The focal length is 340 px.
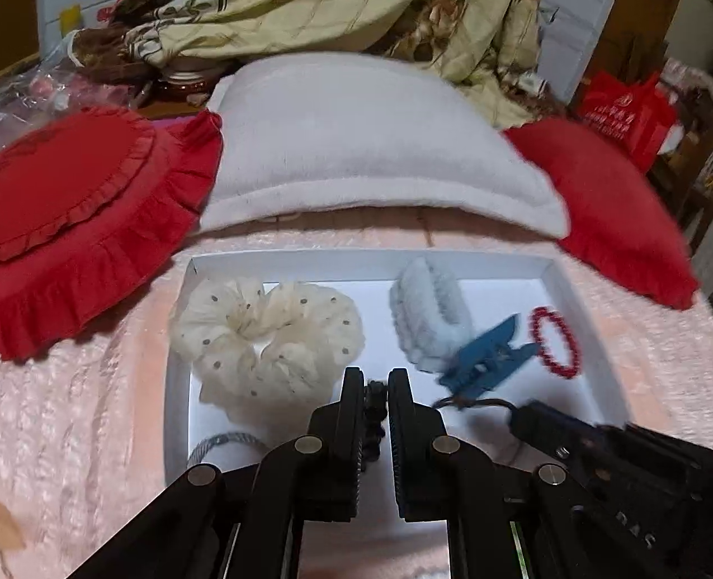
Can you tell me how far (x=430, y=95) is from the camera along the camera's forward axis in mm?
317

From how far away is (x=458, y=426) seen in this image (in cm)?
21.7

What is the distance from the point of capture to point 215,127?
0.265 metres

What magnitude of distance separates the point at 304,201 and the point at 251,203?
45 millimetres

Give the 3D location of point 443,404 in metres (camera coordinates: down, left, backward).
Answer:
(0.080, -0.060, -0.224)

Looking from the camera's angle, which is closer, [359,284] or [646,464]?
[646,464]

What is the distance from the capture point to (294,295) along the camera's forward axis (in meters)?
0.231

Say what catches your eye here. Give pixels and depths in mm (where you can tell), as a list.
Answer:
- thin dark cord (471,403)
- white tray (590,346): 256 mm

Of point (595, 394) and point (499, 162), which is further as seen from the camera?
point (499, 162)

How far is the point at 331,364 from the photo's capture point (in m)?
0.212

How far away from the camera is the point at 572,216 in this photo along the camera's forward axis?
36.7 centimetres

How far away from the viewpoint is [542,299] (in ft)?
1.004

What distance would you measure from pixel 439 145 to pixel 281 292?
0.631 ft

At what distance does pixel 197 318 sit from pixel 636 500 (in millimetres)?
237

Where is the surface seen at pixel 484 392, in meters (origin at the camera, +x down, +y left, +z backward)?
(0.075, -0.093, -0.231)

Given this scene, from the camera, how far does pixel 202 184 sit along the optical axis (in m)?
0.256

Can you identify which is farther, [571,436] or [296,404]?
[296,404]

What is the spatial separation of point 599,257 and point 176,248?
461 millimetres
